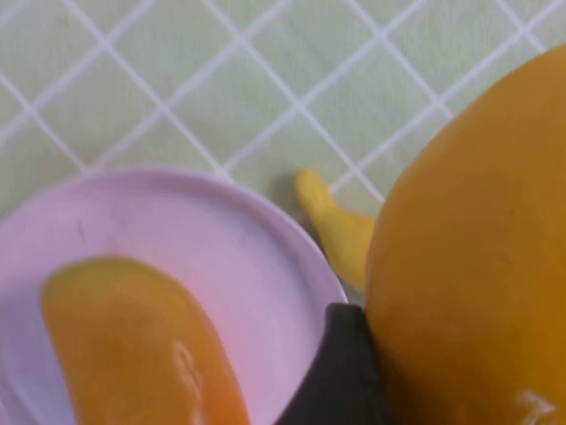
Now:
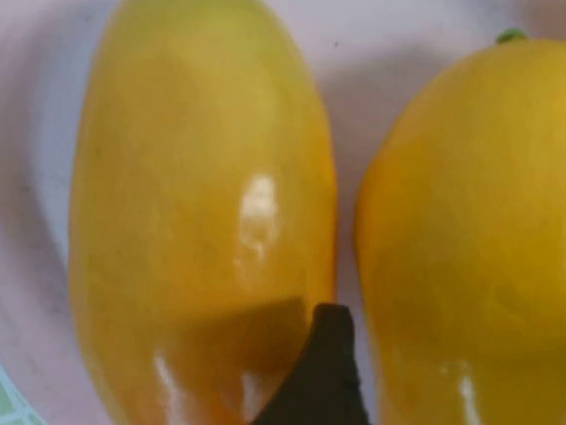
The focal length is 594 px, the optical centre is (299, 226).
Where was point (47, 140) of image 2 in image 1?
[2, 358]
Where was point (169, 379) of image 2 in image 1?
out of view
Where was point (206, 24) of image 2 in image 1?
[55, 289]
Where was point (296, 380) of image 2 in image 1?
on the gripper
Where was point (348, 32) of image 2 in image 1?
[154, 245]
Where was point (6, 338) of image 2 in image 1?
out of view
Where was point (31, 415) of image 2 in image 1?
out of view
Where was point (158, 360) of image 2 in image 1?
out of view
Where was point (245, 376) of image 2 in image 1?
out of view
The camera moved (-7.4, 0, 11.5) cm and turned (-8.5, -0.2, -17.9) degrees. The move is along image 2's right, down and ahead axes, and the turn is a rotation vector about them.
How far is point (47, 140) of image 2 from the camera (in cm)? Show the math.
In image 1: (2, 358)
Lens distortion: small
Corrected for the turn = (2, 358) rotated by (8.5, 0.2, 17.9) degrees = (-5, 174)
Parallax in x = -5 - 47 = -52 px
Pixels from centre = -5 - 299 = -304 px
Depth = (focal length · move right - pixels from centre · move ahead) / parallax = (594 · (-7.4) - (-304) · 11.5) / (-52) = (-4395.6 - (-3496)) / (-52) = -899.6 / (-52) = 17.3 cm
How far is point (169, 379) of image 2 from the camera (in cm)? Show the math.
In image 1: out of view, so can't triangulate
Estimated depth ≈ 11.8 cm
